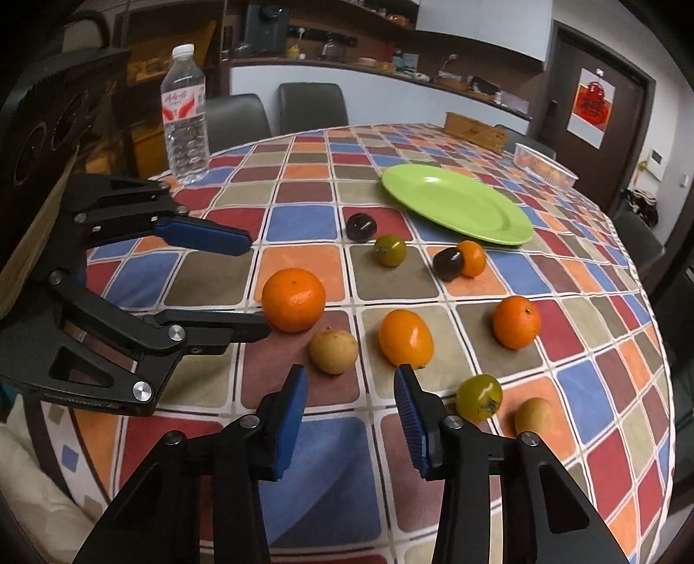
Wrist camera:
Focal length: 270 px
What's the additional depth of the wooden box at pixel (475, 130) compared with the surface at (429, 444)?
(1) 1.384m
(2) 0.712m
=> 2
Check whether the surface at (541, 188) lies at a greater depth than the oval orange at pixel (406, 339).
(1) No
(2) Yes
=> 2
Let me check the distance from the wooden box at pixel (475, 130) to the oval orange at pixel (406, 339).
(1) 1.016m
(2) 1.604m
=> 1
Does the tan fruit at pixel (333, 350) fall at a range of less than 0.1m from the camera?
(1) Yes
(2) No
=> 2
Give the 3D distance separating the tan fruit at pixel (333, 350) and the surface at (360, 188).
(1) 0.658m
(2) 0.417m
(3) 1.040m
(4) 0.264m
=> 4
Does the surface at (330, 418) fall at a range of less than 0.08m from the camera?
(1) No
(2) Yes
=> 1
